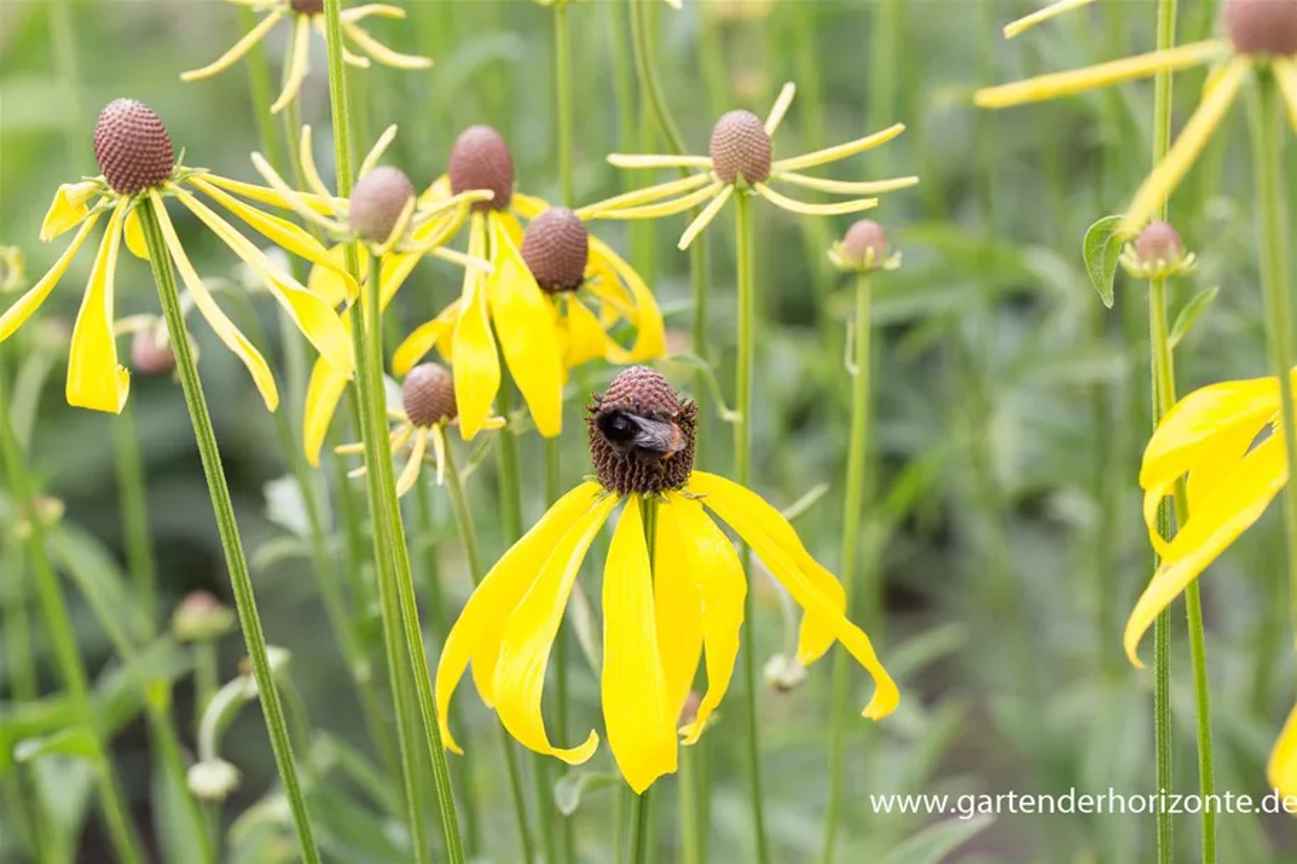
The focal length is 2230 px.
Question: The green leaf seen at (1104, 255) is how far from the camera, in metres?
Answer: 0.339

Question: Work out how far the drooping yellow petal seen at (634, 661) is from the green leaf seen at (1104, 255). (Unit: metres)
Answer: 0.094

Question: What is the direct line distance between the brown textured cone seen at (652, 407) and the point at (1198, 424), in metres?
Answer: 0.081

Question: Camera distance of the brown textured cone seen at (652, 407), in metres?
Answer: 0.341

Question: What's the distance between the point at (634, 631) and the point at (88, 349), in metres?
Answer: 0.092

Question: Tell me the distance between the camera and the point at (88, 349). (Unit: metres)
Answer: 0.333

